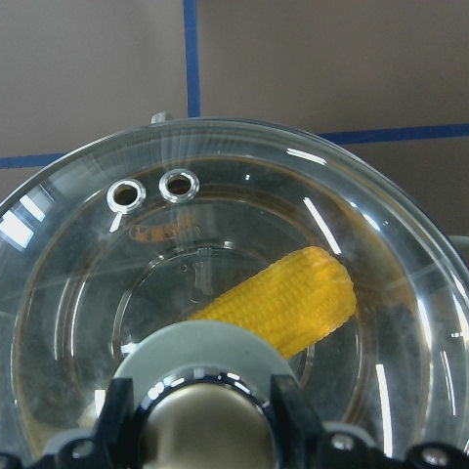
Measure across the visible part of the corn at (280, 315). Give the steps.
Physical size ~ 4.8 cm
Edge pixels: (256, 274), (301, 350)
Size in the image = sqrt((301 - 256)**2 + (350 - 274)**2) = 88 px
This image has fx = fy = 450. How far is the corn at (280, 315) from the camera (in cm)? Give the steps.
Distance from the camera = focal length * physical size / size in the image = 450 * 4.8 / 88 = 24.5 cm
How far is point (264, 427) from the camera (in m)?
0.130
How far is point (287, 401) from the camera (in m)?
0.127
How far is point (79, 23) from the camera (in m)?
0.380
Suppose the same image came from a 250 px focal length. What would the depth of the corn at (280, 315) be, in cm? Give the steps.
Distance from the camera = focal length * physical size / size in the image = 250 * 4.8 / 88 = 13.6 cm
